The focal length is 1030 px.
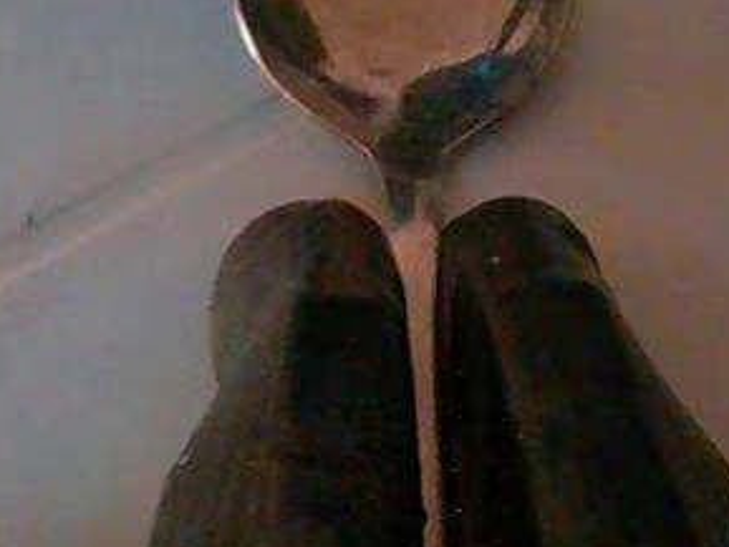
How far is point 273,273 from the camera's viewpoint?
0.281 ft

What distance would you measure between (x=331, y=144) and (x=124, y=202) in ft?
0.084

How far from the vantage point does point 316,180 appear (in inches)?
4.57

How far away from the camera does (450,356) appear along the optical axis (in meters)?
0.090

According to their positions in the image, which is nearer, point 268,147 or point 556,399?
point 556,399

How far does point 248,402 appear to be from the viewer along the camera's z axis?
69 millimetres

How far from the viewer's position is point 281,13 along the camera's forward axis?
12.0 cm

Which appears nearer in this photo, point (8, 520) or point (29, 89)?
point (8, 520)

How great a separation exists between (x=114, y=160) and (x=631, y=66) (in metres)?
0.063

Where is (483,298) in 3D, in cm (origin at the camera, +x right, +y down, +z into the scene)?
(0.9, 0.2, 8.1)

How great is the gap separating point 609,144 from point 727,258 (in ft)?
0.061

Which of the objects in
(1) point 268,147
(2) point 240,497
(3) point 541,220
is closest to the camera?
(2) point 240,497

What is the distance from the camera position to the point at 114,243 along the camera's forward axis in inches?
4.42

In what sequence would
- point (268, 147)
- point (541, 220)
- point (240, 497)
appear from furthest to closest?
point (268, 147)
point (541, 220)
point (240, 497)

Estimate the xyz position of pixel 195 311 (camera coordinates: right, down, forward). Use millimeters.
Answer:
(-18, 4, 108)

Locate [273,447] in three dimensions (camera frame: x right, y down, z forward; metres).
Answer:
(-0.006, 0.011, 0.065)

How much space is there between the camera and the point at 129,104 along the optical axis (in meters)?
0.120

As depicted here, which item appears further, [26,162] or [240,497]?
[26,162]

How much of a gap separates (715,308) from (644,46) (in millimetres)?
34

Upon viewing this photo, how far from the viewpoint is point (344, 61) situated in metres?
0.118

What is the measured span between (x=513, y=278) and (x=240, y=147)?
0.154 feet

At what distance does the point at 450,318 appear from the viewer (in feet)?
0.298
